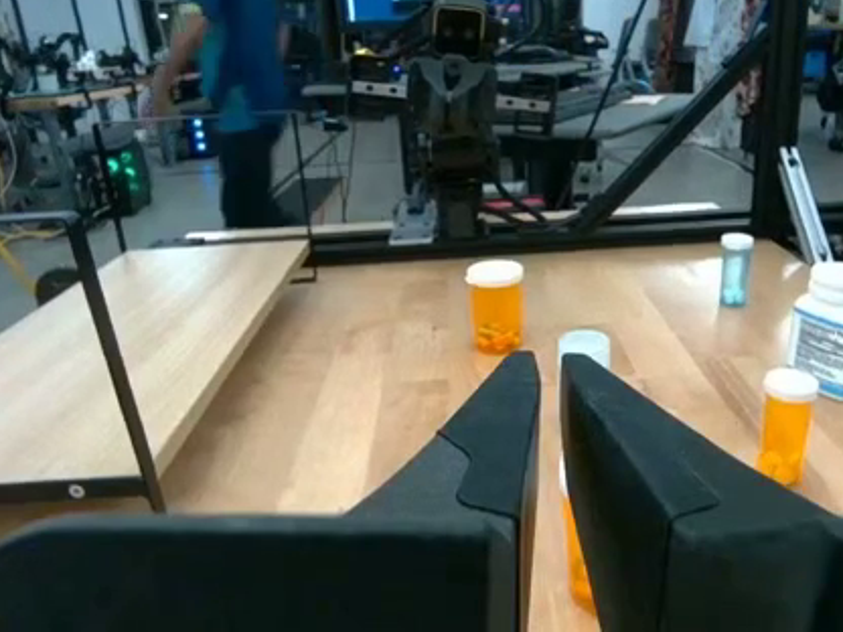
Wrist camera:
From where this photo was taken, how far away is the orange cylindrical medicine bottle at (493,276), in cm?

Its depth is about 50.7 centimeters.

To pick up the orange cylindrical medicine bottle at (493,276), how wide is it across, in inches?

Around 1.6 inches, I'd say.

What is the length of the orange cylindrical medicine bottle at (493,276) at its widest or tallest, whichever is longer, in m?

I'd say 0.074 meters.

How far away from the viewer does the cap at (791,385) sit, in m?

I'd estimate 0.338 meters.

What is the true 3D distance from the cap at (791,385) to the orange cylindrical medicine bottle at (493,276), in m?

It comes to 0.234 meters.

